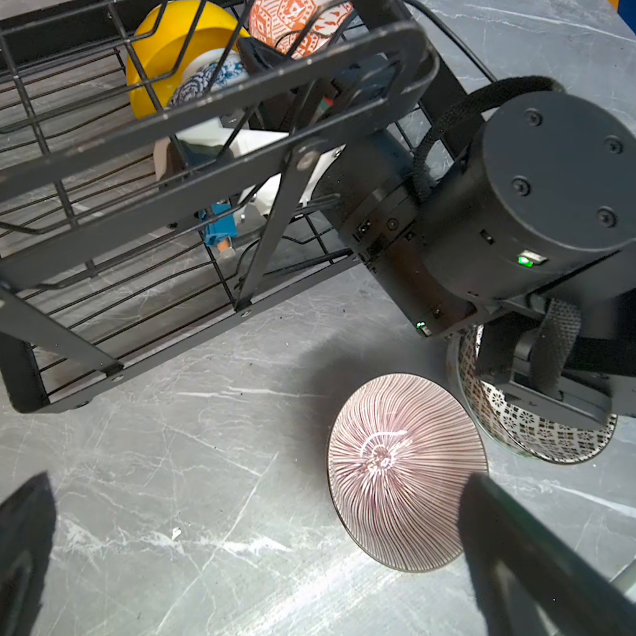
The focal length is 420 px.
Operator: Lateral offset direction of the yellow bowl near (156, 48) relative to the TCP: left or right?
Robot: Hmm, left.
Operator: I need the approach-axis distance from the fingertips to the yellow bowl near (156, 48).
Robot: 268 mm along the approach axis.
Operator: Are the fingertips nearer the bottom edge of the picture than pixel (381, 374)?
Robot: Yes.
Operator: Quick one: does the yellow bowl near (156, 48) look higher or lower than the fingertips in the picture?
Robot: In the picture, the yellow bowl near (156, 48) appears higher than the fingertips.
